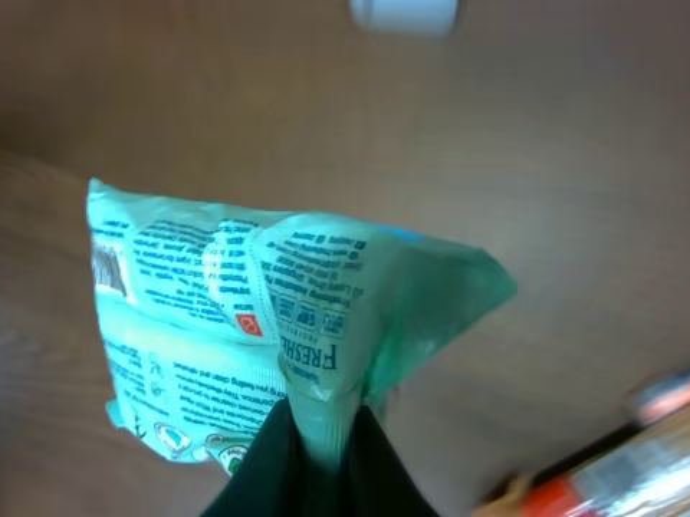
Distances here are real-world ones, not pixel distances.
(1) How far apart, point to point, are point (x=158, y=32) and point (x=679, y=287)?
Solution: 46.2 cm
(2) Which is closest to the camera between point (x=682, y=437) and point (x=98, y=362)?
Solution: point (x=682, y=437)
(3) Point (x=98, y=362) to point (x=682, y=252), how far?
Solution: 46.5 cm
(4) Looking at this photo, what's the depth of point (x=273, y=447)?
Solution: 7.1 cm
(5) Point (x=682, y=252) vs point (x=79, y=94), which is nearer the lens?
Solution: point (x=682, y=252)
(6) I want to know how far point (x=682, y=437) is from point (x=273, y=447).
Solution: 32.5 cm
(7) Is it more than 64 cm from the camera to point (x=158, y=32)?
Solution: no
